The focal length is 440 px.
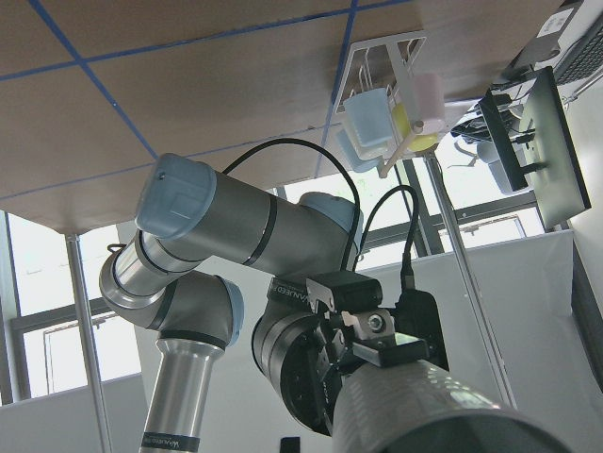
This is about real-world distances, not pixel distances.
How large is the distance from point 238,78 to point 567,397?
112.39 inches

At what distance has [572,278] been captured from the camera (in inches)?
107.09

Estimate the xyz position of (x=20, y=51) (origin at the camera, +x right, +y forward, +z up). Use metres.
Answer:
(-0.359, 0.555, 0.226)

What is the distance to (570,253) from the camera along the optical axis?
2738mm

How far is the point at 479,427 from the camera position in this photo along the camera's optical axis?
13.3 centimetres

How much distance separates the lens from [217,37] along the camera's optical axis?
627 millimetres

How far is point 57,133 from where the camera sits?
0.767 metres

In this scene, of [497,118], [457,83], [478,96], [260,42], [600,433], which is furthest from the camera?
[600,433]

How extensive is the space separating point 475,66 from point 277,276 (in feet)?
2.433

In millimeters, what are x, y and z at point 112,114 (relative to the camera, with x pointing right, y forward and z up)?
(-326, 755, 197)

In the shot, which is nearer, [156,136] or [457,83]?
[156,136]

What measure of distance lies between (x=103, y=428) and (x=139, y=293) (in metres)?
0.907

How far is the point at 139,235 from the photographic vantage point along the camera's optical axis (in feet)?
1.564

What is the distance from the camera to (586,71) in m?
1.328

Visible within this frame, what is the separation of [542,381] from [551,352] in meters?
0.186

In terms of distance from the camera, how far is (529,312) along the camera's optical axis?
269.8 centimetres

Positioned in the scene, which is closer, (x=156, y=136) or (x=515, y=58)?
(x=156, y=136)

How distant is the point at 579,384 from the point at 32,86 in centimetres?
311.8

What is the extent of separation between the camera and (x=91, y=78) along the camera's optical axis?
2.119 feet

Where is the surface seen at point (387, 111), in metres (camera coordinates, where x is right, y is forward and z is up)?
(0.143, 0.731, 0.195)

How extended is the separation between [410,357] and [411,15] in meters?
0.649

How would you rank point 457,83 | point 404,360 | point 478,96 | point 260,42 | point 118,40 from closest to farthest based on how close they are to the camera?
point 404,360, point 118,40, point 260,42, point 457,83, point 478,96

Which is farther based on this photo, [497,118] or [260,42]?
[497,118]
